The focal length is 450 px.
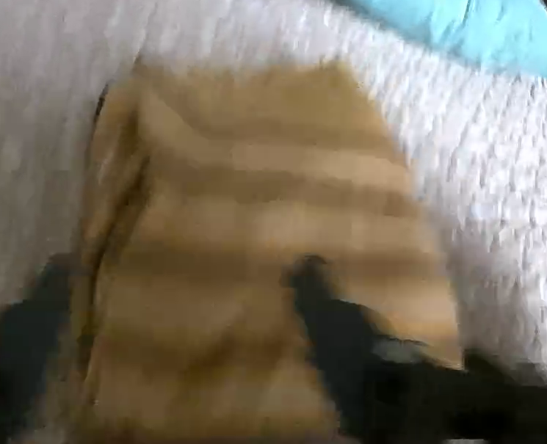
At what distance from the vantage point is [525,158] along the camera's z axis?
46.8 centimetres

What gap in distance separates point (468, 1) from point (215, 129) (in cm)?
41.9

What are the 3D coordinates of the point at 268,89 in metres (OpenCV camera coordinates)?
(-0.002, -0.092, 0.306)

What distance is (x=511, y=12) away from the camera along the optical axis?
0.489 metres

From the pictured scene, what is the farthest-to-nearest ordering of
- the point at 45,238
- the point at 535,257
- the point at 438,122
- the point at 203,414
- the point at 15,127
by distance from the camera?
the point at 438,122, the point at 535,257, the point at 15,127, the point at 45,238, the point at 203,414

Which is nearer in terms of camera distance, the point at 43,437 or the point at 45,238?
the point at 43,437

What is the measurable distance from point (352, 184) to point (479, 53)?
398 mm

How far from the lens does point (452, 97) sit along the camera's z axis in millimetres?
490

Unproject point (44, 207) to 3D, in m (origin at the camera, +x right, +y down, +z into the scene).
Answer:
(-0.140, -0.006, 0.254)

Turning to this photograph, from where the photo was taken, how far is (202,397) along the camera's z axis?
176 millimetres

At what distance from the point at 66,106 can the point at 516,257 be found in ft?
1.298

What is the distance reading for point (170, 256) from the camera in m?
0.194

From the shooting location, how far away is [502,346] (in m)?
0.300

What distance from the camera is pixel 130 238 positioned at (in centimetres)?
19.2

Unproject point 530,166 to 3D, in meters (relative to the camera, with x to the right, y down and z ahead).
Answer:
(0.301, -0.050, 0.463)

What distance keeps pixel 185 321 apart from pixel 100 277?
0.041m

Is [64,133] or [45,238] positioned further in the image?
[64,133]

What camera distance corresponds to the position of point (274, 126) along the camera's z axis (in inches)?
10.67

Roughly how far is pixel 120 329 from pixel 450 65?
1.758 feet

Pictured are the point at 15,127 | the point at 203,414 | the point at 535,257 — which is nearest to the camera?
the point at 203,414

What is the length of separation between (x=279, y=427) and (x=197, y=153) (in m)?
0.143

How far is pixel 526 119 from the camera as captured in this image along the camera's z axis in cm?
52.6

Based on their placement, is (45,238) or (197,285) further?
(45,238)
